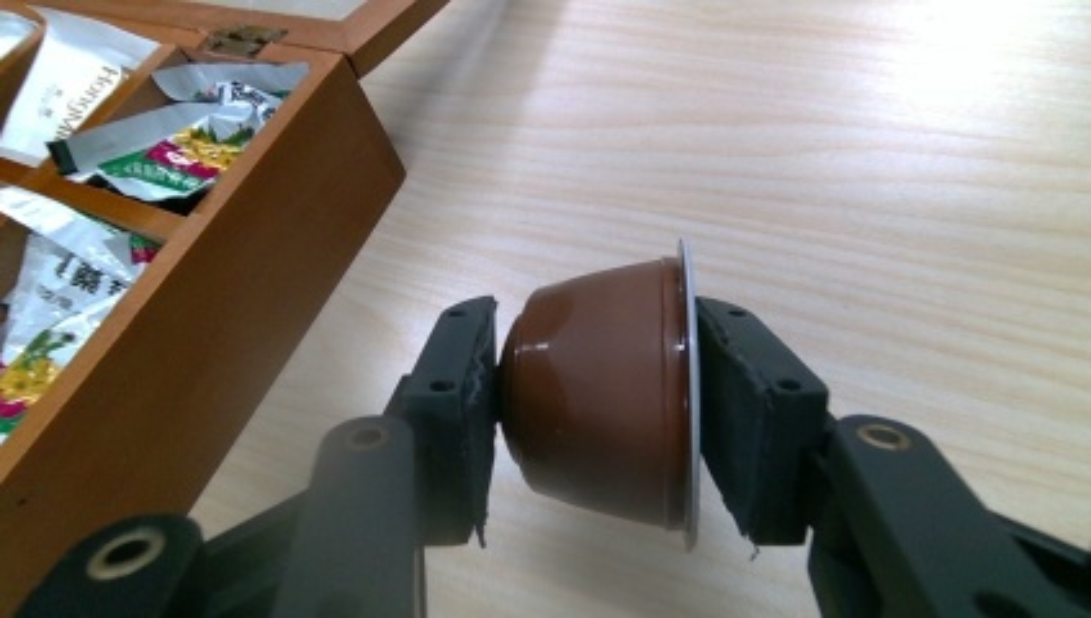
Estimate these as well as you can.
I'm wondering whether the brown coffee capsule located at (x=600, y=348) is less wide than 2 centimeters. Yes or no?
no
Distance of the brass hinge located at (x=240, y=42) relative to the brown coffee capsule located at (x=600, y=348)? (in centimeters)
16.5 centimeters
